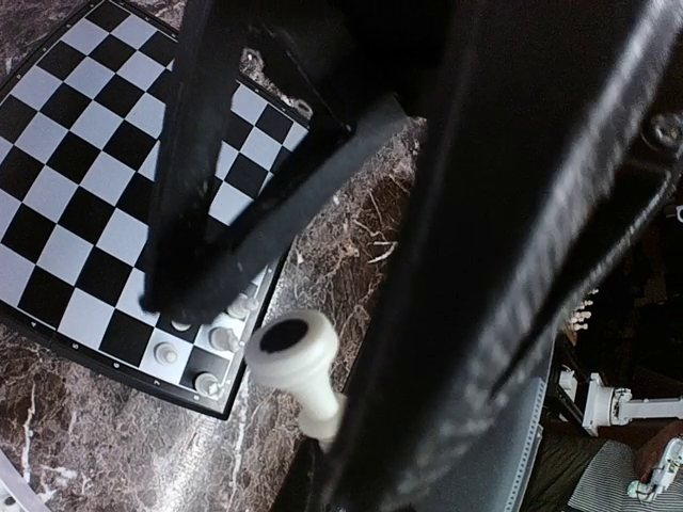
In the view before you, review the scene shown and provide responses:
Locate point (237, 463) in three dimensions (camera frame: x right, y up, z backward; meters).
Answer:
(-0.079, -0.171, -0.266)

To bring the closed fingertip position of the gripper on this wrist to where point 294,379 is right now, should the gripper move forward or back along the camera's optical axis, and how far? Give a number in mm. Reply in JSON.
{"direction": "back", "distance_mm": 27}

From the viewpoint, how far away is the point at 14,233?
180mm

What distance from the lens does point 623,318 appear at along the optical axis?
282.3 cm

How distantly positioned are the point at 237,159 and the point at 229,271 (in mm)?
240

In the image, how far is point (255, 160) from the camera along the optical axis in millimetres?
303

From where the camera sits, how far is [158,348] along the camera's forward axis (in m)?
0.230

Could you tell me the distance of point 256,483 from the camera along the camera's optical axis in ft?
0.889

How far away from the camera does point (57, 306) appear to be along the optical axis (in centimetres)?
19.4

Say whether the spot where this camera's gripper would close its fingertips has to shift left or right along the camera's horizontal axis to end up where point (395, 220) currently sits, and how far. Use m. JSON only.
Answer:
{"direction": "right", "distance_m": 0.070}

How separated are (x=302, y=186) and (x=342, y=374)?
0.951 feet

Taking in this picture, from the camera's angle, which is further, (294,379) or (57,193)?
(57,193)

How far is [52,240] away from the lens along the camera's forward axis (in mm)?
197

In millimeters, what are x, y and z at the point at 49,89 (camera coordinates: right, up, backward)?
(-214, 127, -199)

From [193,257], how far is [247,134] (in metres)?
0.260

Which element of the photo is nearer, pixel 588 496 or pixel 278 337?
pixel 278 337

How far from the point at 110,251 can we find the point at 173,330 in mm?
72

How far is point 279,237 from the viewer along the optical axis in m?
0.082

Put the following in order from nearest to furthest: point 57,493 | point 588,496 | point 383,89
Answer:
1. point 383,89
2. point 57,493
3. point 588,496

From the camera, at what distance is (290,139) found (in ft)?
1.075

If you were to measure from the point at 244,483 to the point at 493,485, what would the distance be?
0.436m

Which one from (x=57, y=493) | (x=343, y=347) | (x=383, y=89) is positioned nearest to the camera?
(x=383, y=89)

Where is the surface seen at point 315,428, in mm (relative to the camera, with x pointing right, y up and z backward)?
(-4, -37, -74)

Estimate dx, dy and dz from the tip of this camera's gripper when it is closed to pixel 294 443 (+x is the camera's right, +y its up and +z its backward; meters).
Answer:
(-0.037, -0.113, -0.208)

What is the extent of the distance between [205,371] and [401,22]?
0.819 ft

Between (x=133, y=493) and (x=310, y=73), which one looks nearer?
(x=310, y=73)

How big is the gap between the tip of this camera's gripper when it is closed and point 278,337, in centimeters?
4.5
